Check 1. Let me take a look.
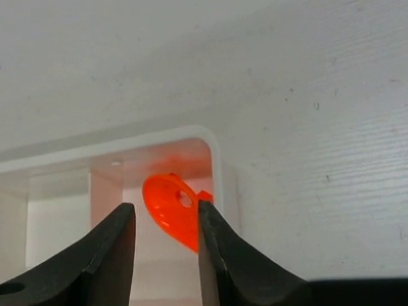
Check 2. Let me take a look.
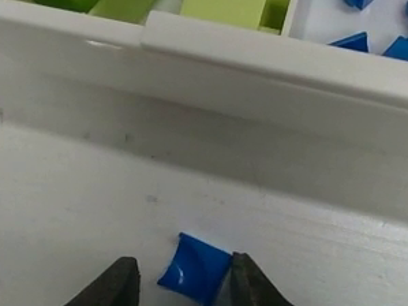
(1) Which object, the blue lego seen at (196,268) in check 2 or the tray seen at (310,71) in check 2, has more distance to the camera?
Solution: the blue lego
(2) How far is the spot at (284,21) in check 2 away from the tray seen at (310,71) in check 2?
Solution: 2.9 centimeters
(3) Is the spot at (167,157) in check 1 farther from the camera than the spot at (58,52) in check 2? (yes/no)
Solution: yes
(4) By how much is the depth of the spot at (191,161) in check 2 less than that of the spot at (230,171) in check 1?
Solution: 9.3 centimeters
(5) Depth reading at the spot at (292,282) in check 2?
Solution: 14.8 centimeters
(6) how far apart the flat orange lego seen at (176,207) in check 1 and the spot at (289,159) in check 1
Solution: 7.4 centimeters
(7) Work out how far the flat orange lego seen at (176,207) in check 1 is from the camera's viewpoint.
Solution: 24.4 centimeters
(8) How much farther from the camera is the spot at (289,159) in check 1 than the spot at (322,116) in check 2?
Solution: 12.4 centimeters
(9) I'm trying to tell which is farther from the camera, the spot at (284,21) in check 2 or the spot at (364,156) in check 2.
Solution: the spot at (364,156) in check 2
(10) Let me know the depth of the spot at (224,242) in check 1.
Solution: 10.2 centimeters
